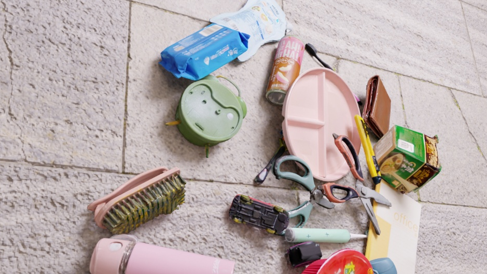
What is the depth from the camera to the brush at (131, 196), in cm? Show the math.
Edge pixels: (95, 222), (184, 181)
Actual size across the line of sight ~ 15.2 cm
Apparent size = sqrt((184 - 95)**2 + (222 - 181)**2) = 98 px
Focal length ~ 480 px
Distance = focal length * actual size / apparent size = 480 * 15.2 / 98 = 74.4 cm
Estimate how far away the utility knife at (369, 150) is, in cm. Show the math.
Edge pixels: (358, 114), (377, 184)
Actual size across the line of sight ~ 15.0 cm
Apparent size = sqrt((377 - 358)**2 + (184 - 114)**2) = 73 px
Distance = focal length * actual size / apparent size = 480 * 15.0 / 73 = 98.6 cm
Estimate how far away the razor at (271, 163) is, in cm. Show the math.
Edge pixels: (282, 130), (253, 183)
Actual size across the line of sight ~ 11.6 cm
Apparent size = sqrt((282 - 253)**2 + (183 - 130)**2) = 60 px
Distance = focal length * actual size / apparent size = 480 * 11.6 / 60 = 92.8 cm
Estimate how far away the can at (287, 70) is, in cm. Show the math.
Edge pixels: (293, 36), (277, 105)
Actual size across the line of sight ~ 14.5 cm
Apparent size = sqrt((293 - 277)**2 + (105 - 36)**2) = 71 px
Distance = focal length * actual size / apparent size = 480 * 14.5 / 71 = 98.0 cm
